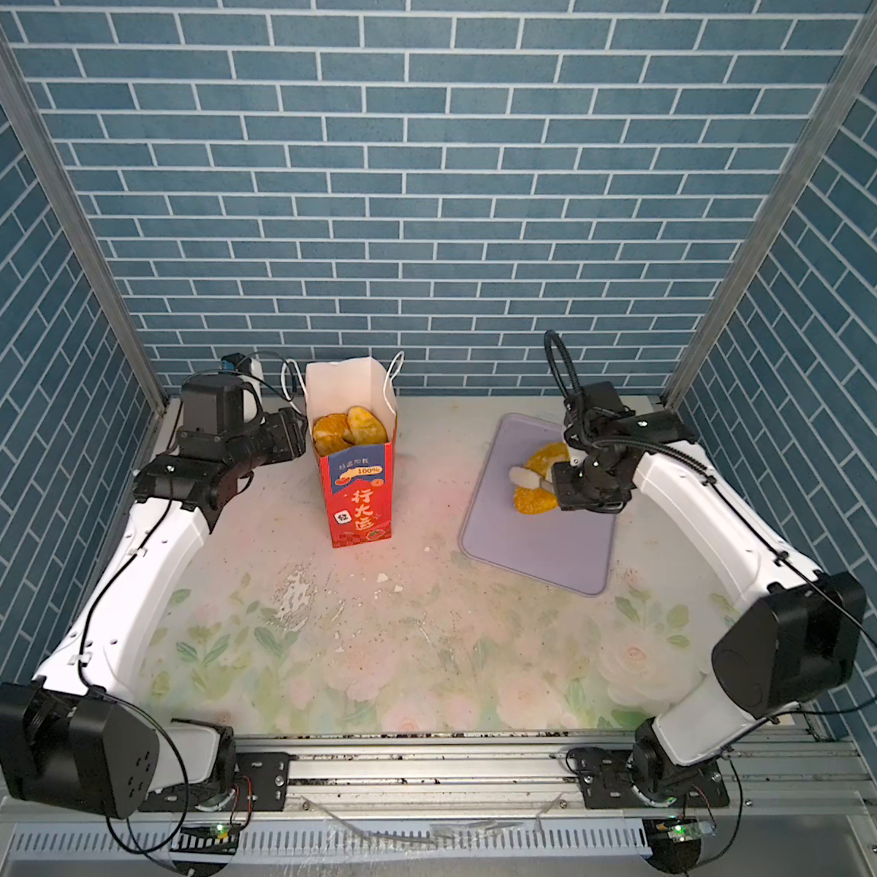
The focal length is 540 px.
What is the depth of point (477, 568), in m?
0.968
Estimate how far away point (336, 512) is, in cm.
90.7
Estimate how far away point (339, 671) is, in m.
0.858
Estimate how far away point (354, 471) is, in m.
0.843
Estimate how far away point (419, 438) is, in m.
1.175
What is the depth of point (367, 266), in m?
1.030
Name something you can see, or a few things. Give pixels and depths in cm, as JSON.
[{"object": "braided wreath bread", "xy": [328, 438], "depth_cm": 96.5}, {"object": "long yellow bread stick", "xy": [362, 427], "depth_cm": 98.7}, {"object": "red white paper bag", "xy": [349, 406], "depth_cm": 102.5}]
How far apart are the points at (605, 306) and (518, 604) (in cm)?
62.0
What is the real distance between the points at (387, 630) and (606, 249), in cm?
79.3
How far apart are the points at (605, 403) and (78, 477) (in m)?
0.884
